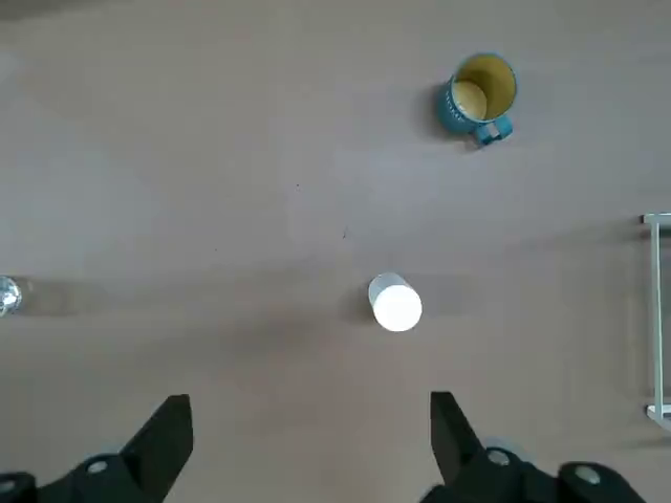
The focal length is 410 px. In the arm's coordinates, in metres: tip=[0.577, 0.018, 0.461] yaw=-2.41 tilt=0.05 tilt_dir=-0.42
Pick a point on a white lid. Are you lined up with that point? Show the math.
White lid: pixel (396, 309)
Where the gripper would land: (338, 268)
Gap right in the image ≈ 0.071 m
Gap up in the image ≈ -0.037 m
Image right, in the arm's axes = (cos(yaw), sin(yaw)) = (cos(-2.41), sin(-2.41)) = (-0.744, -0.668)
Image up, in the arm's axes = (-sin(yaw), cos(yaw)) = (0.668, -0.744)
Move = gap right · image right + gap up · image up = 0.071 · (-0.744, -0.668) + (-0.037) · (0.668, -0.744) = (-0.078, -0.020) m
Target = tip + move = (0.577, 0.018) + (-0.078, -0.020) = (0.499, -0.002) m
Distance to move = √((-0.078)² + (-0.020)²) = 0.081 m
Lined up (within 0.02 m)? 0.081 ≥ 0.02, so no
